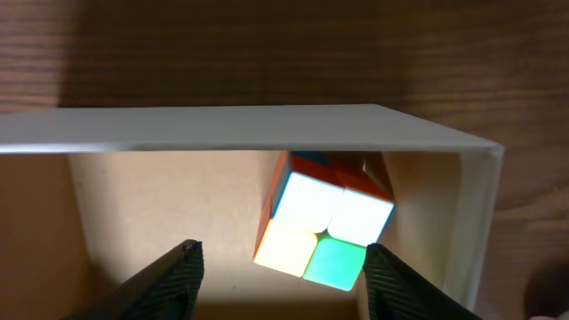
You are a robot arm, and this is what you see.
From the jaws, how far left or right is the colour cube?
0.019 m to the right
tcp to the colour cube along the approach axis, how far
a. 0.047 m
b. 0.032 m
b.
